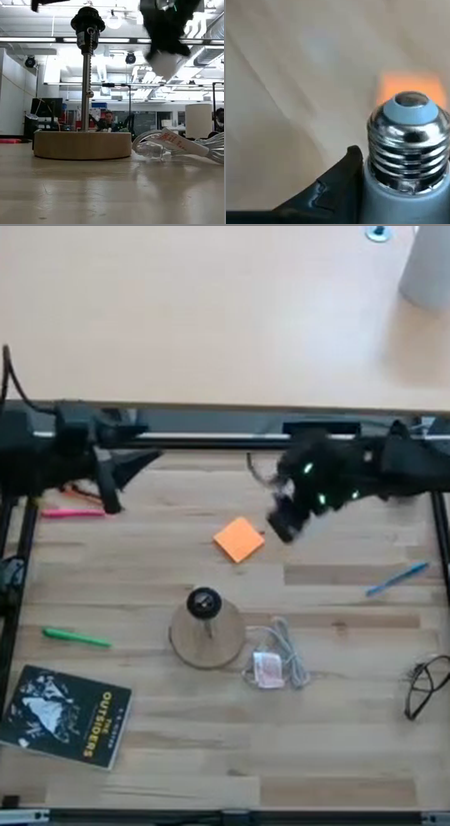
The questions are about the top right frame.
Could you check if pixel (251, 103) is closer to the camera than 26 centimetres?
no
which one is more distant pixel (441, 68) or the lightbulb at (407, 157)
pixel (441, 68)
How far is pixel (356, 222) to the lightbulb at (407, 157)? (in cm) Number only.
3.2
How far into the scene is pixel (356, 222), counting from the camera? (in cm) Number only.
8.5
